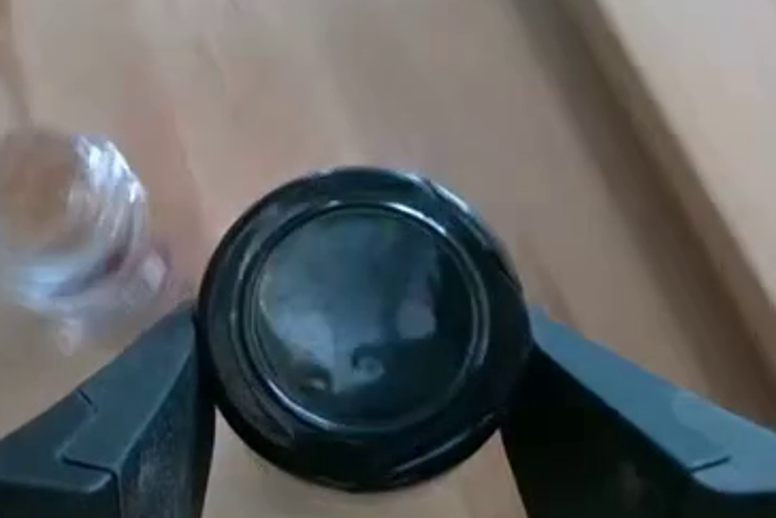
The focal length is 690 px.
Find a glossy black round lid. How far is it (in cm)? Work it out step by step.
Position in the image: (365, 318)
Opposite edges: (288, 184), (433, 474)
Size in the image = √((433 - 288)² + (474 - 184)²) = 324 px
Real size ≈ 4.1 cm
Depth = focal length × real size / size in the image = 690 × 4.1 / 324 = 8.7 cm
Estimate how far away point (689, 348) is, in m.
0.190
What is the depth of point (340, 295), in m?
0.088
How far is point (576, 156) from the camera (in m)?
0.212
